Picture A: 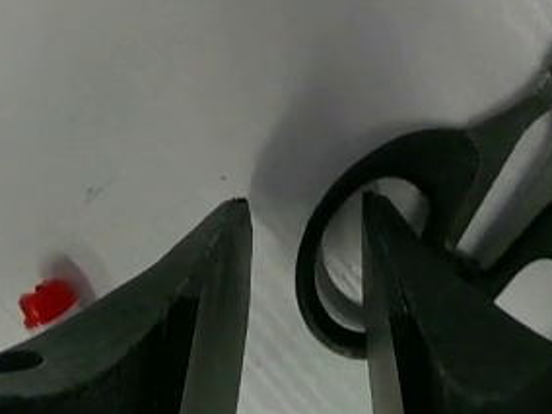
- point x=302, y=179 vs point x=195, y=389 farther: point x=302, y=179
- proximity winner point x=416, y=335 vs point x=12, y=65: point x=416, y=335
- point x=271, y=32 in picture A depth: 14.3 centimetres
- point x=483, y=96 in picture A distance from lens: 13.6 centimetres
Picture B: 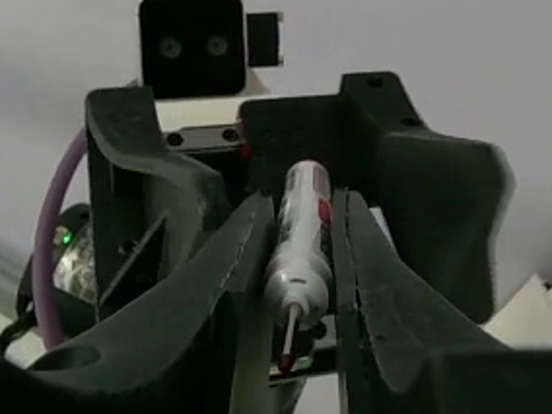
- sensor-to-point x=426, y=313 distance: 8.8 centimetres
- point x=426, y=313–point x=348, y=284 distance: 1.3 centimetres
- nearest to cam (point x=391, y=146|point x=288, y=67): point x=391, y=146
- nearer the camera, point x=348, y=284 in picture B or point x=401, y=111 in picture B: point x=348, y=284 in picture B
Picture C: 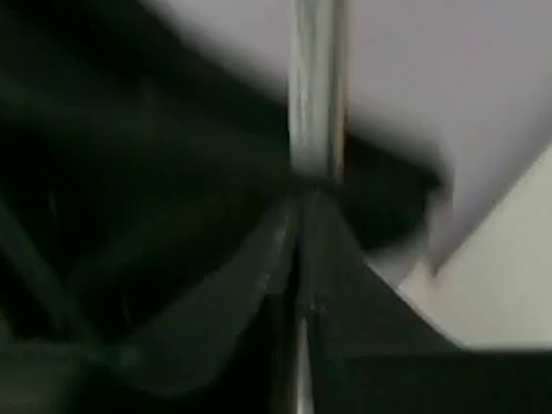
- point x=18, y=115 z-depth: 15.9 centimetres
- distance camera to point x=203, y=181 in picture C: 15.7 centimetres
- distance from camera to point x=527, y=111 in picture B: 60.3 centimetres
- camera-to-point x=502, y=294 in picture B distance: 68.5 centimetres
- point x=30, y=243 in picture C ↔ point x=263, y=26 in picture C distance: 43.1 centimetres
